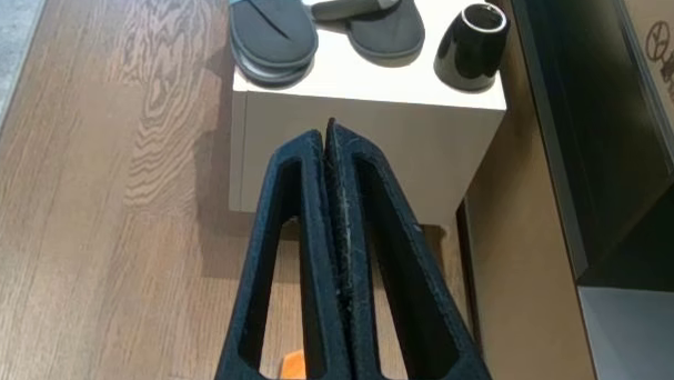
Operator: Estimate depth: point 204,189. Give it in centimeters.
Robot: 134.9 cm
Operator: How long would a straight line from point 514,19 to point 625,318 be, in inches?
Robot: 19.6 in
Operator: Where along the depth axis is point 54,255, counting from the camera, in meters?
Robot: 1.223 m
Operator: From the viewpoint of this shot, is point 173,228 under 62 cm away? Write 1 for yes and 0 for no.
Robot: 0
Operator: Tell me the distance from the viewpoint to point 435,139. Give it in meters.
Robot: 1.071 m
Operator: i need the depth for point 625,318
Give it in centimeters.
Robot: 87.0 cm
